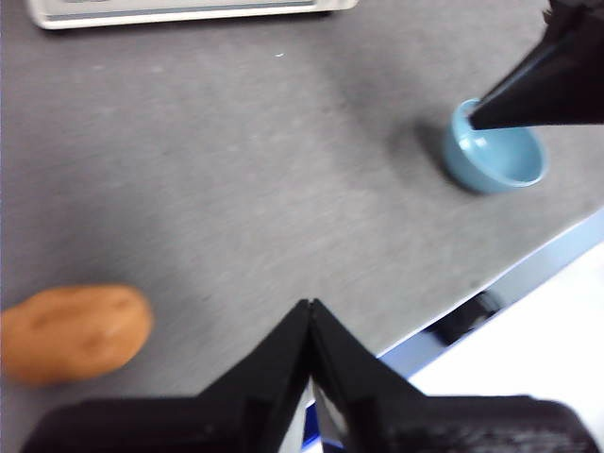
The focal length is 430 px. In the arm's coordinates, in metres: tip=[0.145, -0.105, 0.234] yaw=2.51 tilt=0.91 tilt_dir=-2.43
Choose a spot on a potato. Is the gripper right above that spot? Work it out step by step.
Potato: pixel (74, 332)
Spot straight below the gripper: (224, 417)
Offset right in the image ~ -0.103 m
Offset up in the image ~ 0.042 m
Image right, in the arm's axes = (cos(yaw), sin(yaw)) = (cos(2.51), sin(2.51)) = (-0.807, 0.590)
Image up, in the arm's axes = (-sin(yaw), cos(yaw)) = (-0.590, -0.807)
Move = offset right * image right + offset up * image up = -0.103 * (-0.807, 0.590) + 0.042 * (-0.590, -0.807) = (0.058, -0.095) m
New position = tip + move = (0.145, -0.105) + (0.058, -0.095) = (0.203, -0.200) m
Length of the move = sqrt(0.058**2 + (-0.095)**2) = 0.111 m
Lined up (within 0.02 m)? 0.111 >= 0.02, so no
